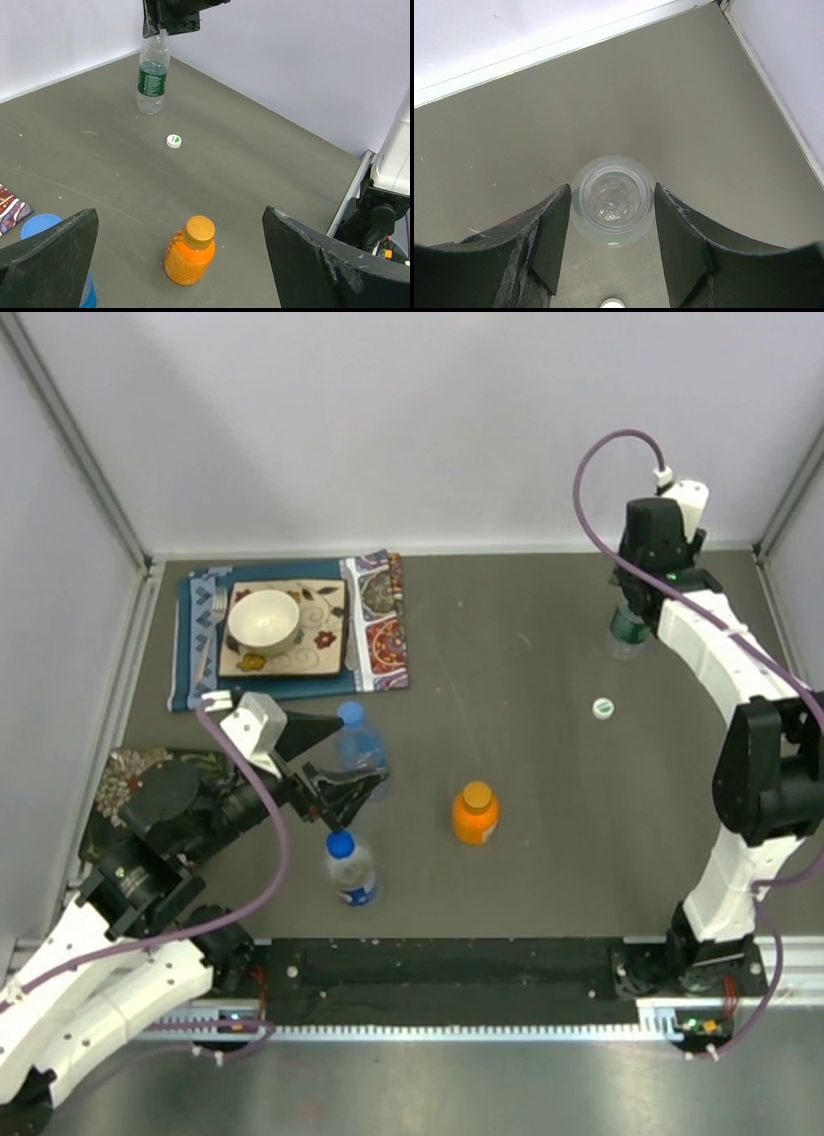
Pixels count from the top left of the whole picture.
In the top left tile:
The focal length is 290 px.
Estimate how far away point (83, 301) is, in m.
0.302
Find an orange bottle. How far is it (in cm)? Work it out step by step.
Position in the image: (188, 255)
Edge pixels: (171, 240), (212, 260)
Size in pixels = √((212 - 171)² + (260 - 240)²) = 46 px
Real size ≈ 6.2 cm
Depth = focal length · real size / size in pixels = 290 · 6.2 / 46 = 39.1 cm
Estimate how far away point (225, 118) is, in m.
0.748
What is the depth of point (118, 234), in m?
0.476
